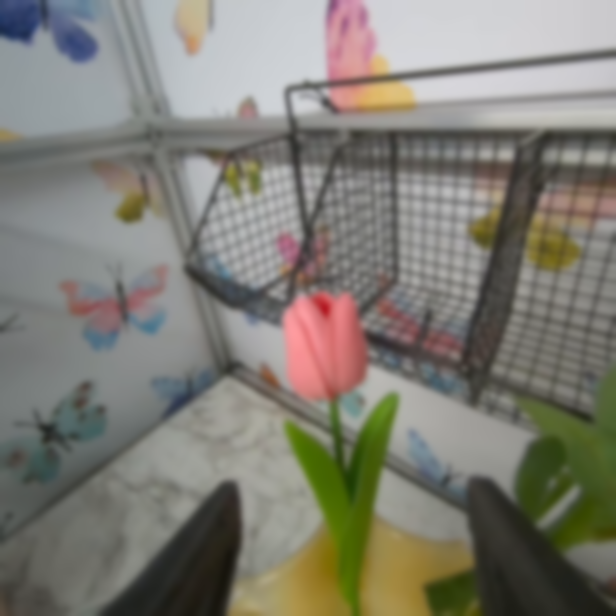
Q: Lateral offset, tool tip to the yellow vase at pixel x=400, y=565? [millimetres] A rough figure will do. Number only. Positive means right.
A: 27
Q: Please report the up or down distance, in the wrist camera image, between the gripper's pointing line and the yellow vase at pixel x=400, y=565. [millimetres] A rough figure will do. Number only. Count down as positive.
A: 98
